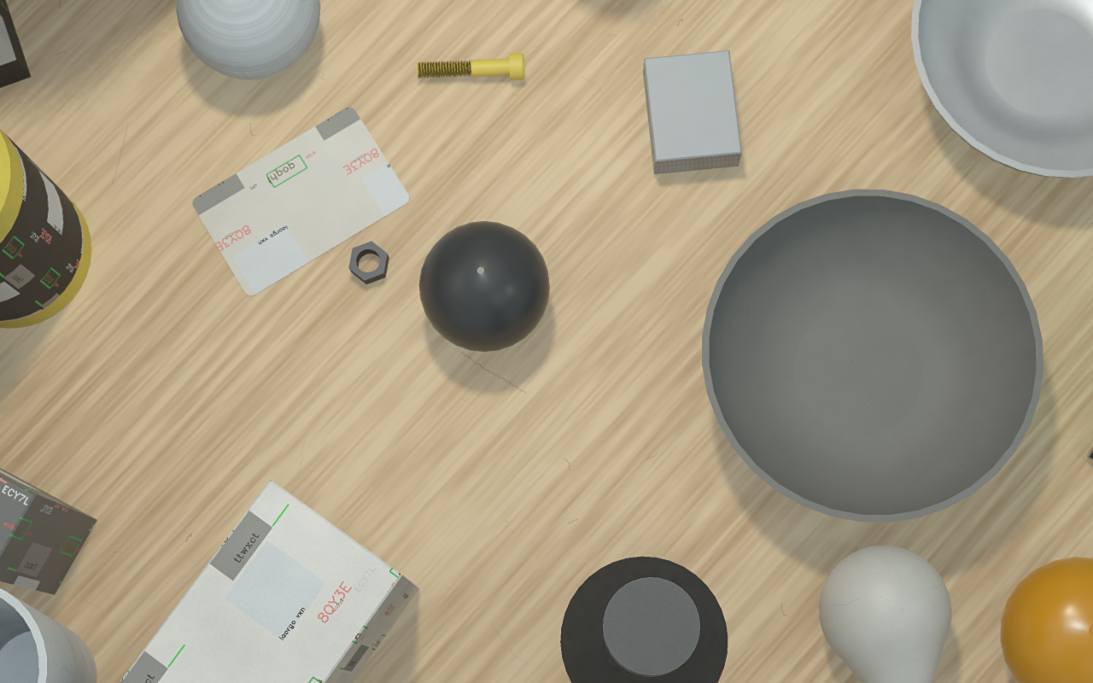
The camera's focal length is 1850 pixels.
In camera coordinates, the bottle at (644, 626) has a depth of 22.4 inches.
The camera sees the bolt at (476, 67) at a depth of 33.1 inches.
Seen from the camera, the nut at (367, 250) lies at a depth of 32.6 inches.
